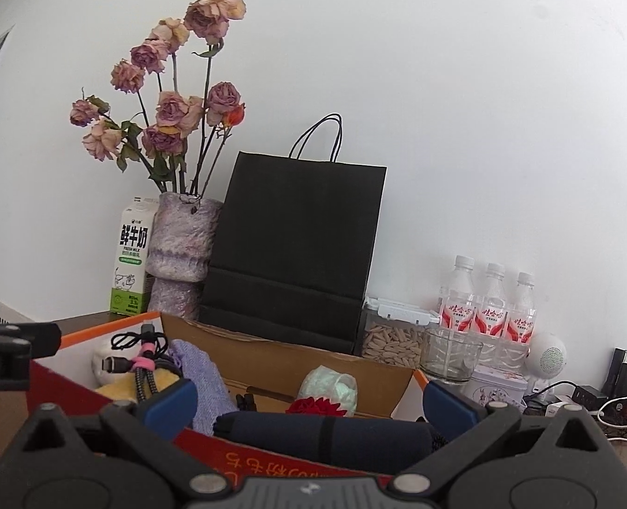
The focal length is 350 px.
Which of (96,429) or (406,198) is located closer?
(96,429)

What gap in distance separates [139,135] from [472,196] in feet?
2.174

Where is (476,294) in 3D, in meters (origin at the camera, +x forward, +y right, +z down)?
(0.545, 0.280, 0.062)

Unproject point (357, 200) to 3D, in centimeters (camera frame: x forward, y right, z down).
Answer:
(51.1, 6.4, -8.1)

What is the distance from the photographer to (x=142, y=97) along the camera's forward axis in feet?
2.406

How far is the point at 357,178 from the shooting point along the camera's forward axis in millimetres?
514

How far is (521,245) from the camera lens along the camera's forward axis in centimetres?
56.4

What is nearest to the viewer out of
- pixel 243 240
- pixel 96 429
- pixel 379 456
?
pixel 96 429

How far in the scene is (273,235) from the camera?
1.773 ft

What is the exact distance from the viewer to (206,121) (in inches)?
20.61

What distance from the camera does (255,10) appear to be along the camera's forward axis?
691mm

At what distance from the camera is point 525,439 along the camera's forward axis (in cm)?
6.8

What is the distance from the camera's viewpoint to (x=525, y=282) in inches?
20.88

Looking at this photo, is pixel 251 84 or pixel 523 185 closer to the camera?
pixel 523 185

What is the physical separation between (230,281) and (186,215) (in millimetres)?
138

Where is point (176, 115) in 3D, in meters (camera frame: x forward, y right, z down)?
(0.475, -0.207, -0.220)

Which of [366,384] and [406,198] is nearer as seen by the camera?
[366,384]

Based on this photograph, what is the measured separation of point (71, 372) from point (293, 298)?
34.4 cm

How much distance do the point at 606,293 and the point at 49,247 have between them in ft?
4.535

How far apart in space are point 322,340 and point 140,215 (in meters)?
0.416

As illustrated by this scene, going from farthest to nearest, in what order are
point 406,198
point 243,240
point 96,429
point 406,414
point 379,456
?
point 406,198 → point 243,240 → point 406,414 → point 379,456 → point 96,429

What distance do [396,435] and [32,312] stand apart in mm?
1108

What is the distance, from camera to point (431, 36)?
0.612 meters
